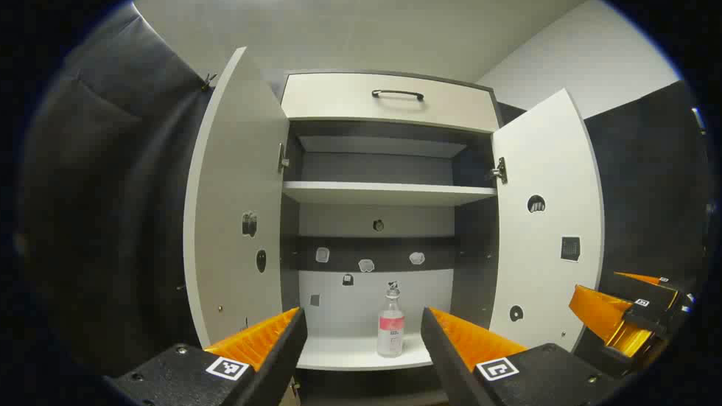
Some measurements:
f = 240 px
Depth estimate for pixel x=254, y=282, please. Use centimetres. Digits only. 28.2
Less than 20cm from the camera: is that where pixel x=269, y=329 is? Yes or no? Yes.
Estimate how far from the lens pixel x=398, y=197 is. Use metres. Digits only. 0.536
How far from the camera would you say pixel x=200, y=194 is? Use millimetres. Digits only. 166
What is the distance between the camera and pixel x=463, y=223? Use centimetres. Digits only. 63.5
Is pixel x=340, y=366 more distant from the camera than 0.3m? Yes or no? Yes.
